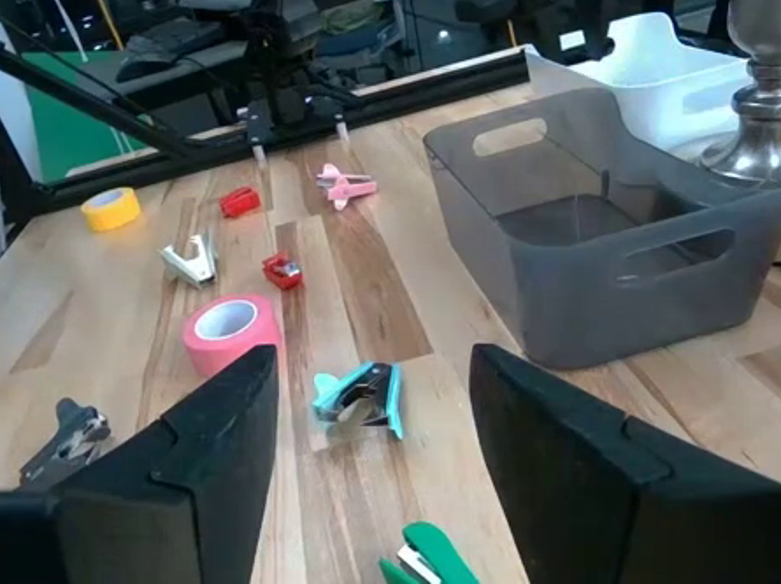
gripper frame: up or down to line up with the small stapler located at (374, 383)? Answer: For pointing at the small stapler located at (374, 383), the required vertical shift in gripper coordinates is down.
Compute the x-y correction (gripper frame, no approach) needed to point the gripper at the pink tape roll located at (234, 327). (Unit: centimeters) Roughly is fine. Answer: Move the gripper 8 cm left and 12 cm down.
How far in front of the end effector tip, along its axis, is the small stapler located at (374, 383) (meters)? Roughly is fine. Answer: 0.17 m more.
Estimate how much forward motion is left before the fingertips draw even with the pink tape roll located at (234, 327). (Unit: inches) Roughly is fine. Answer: 10 in along the approach axis.
